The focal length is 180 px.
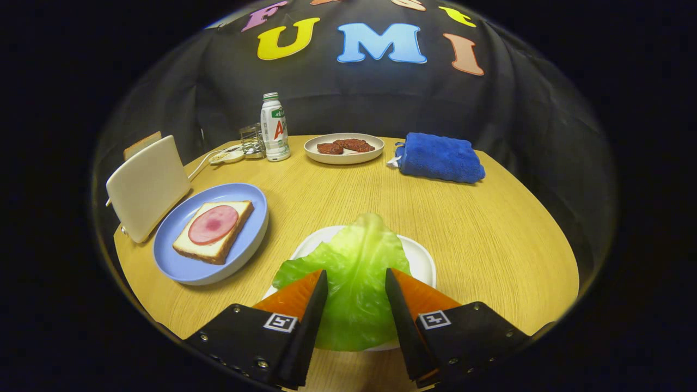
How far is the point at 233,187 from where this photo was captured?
0.270 m

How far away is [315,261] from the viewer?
0.159 metres

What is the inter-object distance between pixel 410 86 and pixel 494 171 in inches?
18.56

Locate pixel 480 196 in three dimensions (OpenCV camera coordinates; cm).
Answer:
(25.1, -1.5, 29.0)

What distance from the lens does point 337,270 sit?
15.1cm

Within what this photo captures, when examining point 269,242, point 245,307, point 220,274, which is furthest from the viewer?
point 269,242

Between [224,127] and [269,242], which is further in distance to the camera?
[224,127]

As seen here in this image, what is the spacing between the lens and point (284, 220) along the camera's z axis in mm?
242

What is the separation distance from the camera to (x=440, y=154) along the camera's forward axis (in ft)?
1.042

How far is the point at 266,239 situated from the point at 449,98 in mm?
796

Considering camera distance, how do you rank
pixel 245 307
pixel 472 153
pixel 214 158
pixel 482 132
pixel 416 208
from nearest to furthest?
pixel 245 307 → pixel 416 208 → pixel 472 153 → pixel 214 158 → pixel 482 132

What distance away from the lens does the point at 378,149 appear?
38.7cm

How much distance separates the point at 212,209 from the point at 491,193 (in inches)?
20.77

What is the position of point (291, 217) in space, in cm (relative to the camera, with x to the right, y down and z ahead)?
(-9.1, 2.4, 24.7)

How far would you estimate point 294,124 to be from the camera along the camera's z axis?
67.3 cm

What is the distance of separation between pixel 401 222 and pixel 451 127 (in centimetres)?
63.5

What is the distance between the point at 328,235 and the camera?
0.669 ft

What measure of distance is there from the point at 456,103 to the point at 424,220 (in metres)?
0.651

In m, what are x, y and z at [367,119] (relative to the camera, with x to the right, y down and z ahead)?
(0.053, -0.383, 0.640)

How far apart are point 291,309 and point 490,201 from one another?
368 mm

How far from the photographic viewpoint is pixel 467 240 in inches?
8.10

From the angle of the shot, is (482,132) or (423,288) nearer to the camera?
(423,288)

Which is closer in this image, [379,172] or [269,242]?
[269,242]
